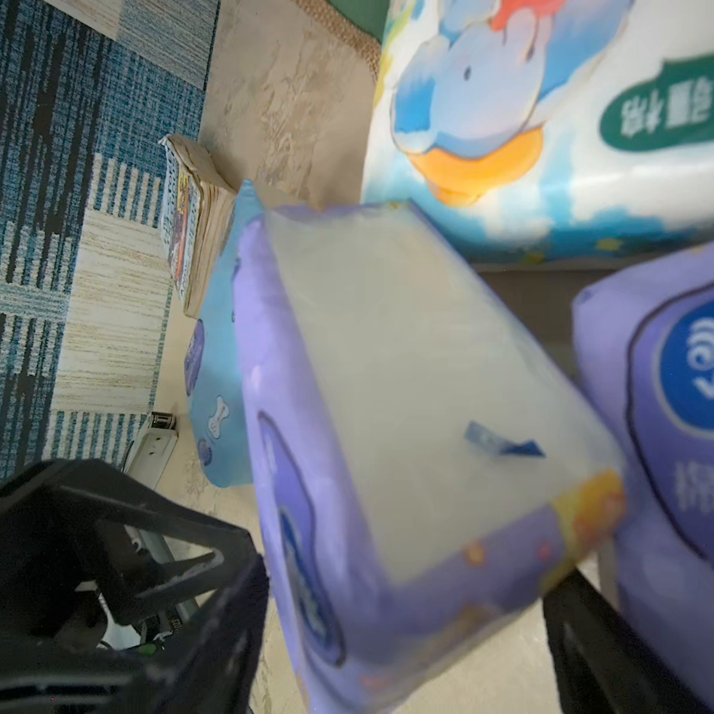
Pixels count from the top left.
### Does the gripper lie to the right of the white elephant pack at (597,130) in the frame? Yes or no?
no

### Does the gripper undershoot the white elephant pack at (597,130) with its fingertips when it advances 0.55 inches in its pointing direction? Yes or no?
yes

